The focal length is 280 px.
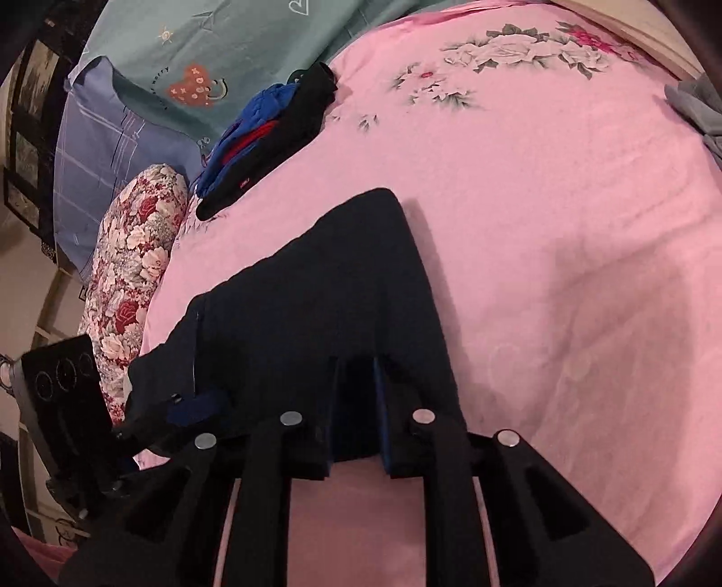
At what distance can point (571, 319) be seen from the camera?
0.093m

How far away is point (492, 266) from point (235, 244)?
0.313 m

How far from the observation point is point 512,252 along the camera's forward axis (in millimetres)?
125

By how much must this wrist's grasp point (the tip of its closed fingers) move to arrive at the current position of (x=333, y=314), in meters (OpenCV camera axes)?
(-0.013, -0.027, 0.010)

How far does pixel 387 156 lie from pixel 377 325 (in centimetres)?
17.2

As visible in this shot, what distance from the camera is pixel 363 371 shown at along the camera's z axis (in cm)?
12.0

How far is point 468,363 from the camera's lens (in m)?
0.114

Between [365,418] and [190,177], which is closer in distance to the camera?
[365,418]

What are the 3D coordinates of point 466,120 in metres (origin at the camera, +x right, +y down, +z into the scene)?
(0.093, -0.148, 0.189)

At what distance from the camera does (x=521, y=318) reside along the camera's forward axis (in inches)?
4.28

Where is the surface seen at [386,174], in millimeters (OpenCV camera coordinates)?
(24, -101, 216)

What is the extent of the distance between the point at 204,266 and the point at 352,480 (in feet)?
1.237

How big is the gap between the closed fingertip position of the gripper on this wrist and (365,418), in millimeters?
24

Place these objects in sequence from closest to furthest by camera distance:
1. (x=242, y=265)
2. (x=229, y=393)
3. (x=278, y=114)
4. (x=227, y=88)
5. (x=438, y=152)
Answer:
1. (x=229, y=393)
2. (x=438, y=152)
3. (x=242, y=265)
4. (x=278, y=114)
5. (x=227, y=88)

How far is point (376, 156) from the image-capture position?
0.773 ft

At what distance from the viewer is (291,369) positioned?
0.470 ft

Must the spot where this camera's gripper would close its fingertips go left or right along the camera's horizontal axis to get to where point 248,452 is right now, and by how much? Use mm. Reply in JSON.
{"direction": "left", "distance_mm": 31}

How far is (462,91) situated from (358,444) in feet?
0.987

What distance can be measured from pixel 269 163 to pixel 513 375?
396 mm

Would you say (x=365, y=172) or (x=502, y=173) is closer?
(x=502, y=173)

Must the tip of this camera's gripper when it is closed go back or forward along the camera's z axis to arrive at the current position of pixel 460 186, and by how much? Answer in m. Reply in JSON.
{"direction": "forward", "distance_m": 0.036}

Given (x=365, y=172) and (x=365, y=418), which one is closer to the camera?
(x=365, y=418)

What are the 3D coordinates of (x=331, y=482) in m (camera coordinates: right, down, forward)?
(-0.013, 0.095, 0.118)

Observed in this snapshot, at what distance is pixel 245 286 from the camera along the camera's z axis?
0.185 m

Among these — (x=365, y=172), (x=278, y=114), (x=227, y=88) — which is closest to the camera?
(x=365, y=172)

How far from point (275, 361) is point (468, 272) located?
11.7 centimetres

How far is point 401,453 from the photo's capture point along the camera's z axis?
65 mm
